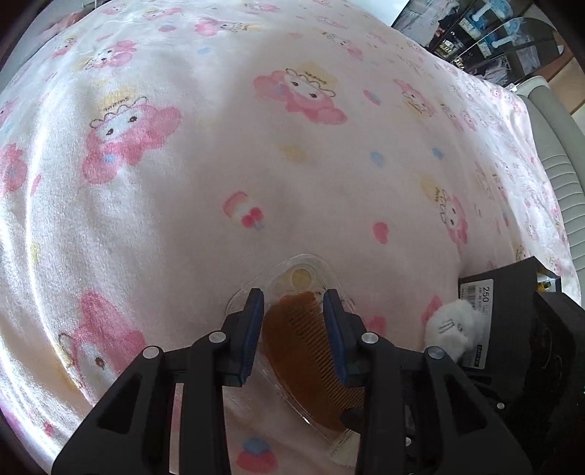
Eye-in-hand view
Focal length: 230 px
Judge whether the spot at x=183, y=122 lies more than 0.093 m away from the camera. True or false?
true

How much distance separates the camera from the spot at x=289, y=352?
roughly 0.123 m

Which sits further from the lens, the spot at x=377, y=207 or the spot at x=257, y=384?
the spot at x=377, y=207

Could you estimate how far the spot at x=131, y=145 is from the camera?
roughly 0.117 m

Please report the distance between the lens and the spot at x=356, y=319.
roughly 0.091 m

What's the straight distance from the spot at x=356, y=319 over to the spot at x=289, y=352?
roughly 0.055 m

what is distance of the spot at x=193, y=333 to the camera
roughly 0.108 m

